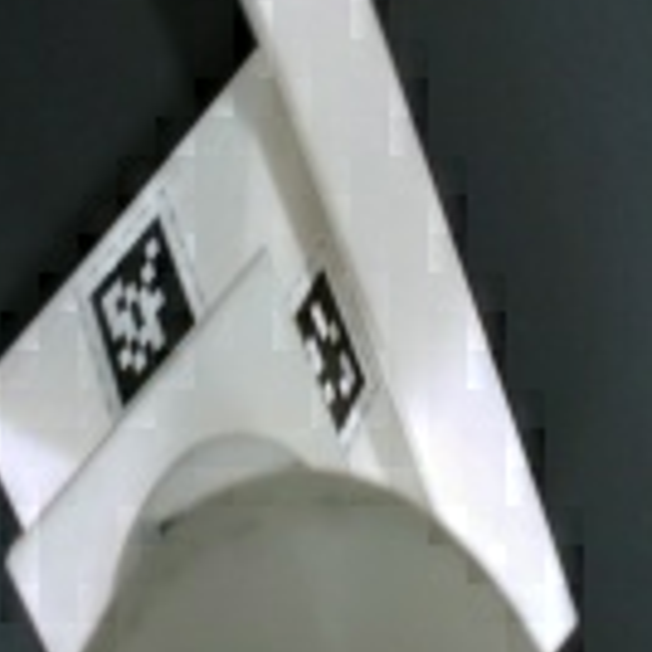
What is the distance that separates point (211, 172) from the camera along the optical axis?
0.602ft

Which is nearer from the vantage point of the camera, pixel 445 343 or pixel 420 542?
pixel 420 542

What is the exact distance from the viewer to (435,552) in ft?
0.238

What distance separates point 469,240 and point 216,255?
7.1 cm

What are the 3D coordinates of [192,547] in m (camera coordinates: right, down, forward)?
(-0.013, 0.012, 0.071)

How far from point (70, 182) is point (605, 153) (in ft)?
0.466

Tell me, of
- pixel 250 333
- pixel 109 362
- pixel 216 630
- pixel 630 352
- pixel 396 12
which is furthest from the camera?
pixel 630 352

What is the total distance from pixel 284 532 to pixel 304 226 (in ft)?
0.399

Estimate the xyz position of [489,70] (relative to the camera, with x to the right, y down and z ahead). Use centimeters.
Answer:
(4.3, -3.8, 20.7)

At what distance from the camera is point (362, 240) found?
0.174m

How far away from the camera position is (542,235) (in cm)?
21.4

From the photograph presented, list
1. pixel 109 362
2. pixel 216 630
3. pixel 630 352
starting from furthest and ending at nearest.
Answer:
pixel 630 352, pixel 109 362, pixel 216 630

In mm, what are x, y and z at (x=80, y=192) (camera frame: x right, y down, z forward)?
(-62, -19, 191)

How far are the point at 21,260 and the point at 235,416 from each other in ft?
0.262

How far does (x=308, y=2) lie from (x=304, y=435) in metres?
0.056

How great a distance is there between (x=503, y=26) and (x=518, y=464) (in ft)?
0.216

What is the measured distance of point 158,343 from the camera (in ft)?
0.583

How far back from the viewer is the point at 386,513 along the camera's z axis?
7.3cm

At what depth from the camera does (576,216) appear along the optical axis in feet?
0.707

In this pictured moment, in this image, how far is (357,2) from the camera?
6.63 inches

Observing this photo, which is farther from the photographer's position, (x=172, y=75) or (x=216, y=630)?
(x=172, y=75)

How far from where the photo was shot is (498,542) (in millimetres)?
188

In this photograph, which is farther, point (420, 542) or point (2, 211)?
point (2, 211)
